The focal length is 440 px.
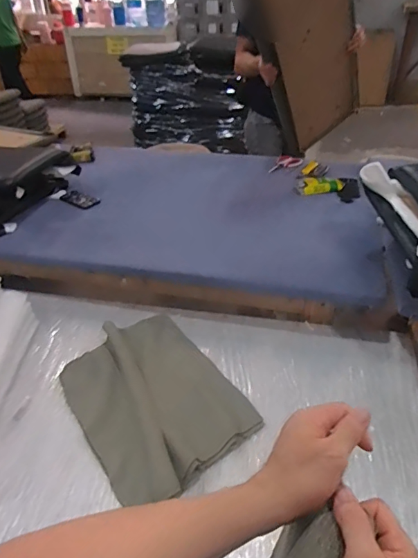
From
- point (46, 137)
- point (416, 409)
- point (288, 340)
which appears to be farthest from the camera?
point (46, 137)

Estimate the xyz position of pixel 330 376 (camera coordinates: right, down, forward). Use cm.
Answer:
(30.1, 24.1, 109.4)

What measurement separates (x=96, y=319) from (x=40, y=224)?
1.343 feet

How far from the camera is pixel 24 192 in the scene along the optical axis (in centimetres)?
150.6

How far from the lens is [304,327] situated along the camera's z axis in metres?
1.25

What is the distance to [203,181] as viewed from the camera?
191.9cm

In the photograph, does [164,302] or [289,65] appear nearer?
[164,302]

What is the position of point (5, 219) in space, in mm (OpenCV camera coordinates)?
(-679, -200, 1477)

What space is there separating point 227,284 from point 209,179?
76.9cm

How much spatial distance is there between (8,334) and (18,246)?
38.8 cm

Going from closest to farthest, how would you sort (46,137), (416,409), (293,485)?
(293,485) → (416,409) → (46,137)

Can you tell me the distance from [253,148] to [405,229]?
1.16 metres

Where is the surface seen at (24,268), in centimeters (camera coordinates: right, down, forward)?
(-62.4, -3.4, 149.3)

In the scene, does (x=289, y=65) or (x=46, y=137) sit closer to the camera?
(x=289, y=65)

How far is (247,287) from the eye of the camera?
4.212 ft

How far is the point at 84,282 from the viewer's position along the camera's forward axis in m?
1.55

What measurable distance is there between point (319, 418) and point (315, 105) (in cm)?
176.3

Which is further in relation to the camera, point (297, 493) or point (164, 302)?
point (164, 302)

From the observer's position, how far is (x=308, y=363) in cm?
113.3

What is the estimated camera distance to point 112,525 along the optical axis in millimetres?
350

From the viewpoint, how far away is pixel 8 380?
105.8cm

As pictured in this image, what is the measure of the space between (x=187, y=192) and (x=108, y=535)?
1.59 m

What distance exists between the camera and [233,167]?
2.00 m
